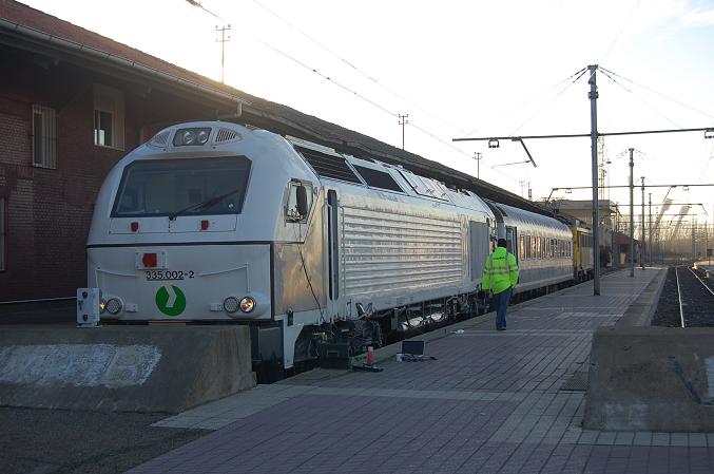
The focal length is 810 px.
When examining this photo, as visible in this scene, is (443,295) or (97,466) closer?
(97,466)

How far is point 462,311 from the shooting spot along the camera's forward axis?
60.0ft

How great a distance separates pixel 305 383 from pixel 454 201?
9.26 metres

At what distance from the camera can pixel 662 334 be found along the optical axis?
689 cm

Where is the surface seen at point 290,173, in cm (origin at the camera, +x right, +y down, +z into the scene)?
(-80, -77, 980)

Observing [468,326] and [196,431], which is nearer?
[196,431]

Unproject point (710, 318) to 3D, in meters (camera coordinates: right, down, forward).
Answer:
(10.05, 2.31, 23.03)

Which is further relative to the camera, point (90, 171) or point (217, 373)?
point (90, 171)

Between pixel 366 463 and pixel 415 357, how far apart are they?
16.4ft

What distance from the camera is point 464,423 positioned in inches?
278

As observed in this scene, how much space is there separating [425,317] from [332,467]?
31.8 feet

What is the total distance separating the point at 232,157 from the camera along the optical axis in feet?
32.4

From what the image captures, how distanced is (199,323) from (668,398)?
17.0ft

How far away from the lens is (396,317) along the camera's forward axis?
44.6ft

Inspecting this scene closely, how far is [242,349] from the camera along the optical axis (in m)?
8.55

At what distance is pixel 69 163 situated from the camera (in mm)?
16094

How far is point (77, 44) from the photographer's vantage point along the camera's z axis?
13.4 m

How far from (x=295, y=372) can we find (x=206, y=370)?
255 cm

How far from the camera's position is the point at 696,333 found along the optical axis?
6.85 meters

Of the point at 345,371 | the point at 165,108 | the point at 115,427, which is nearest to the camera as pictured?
the point at 115,427

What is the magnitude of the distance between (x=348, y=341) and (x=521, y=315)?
7907 millimetres

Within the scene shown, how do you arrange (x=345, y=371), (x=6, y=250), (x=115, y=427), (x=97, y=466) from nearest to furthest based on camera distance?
(x=97, y=466) < (x=115, y=427) < (x=345, y=371) < (x=6, y=250)

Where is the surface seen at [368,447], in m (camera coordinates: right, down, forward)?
(0.09, 1.64, 6.33)
